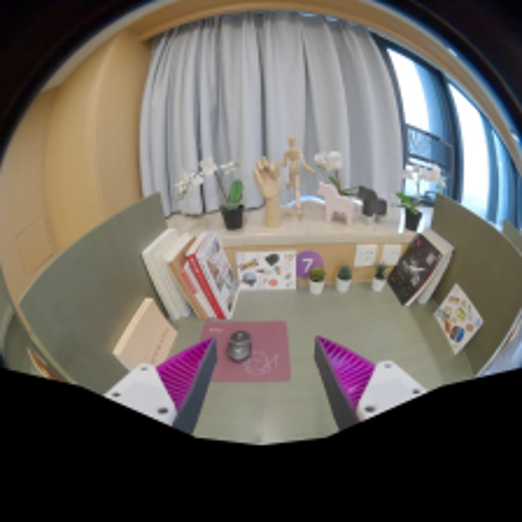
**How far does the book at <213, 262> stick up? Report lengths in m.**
0.24

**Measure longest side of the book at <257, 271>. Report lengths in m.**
0.20

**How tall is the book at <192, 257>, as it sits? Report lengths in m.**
0.25

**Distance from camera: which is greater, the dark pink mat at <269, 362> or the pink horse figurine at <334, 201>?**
pink horse figurine

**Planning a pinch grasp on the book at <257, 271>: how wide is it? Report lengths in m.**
0.14

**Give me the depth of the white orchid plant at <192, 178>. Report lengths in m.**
0.62

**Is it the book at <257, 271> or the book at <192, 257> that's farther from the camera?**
book at <257, 271>

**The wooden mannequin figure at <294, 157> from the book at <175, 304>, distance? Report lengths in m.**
0.68

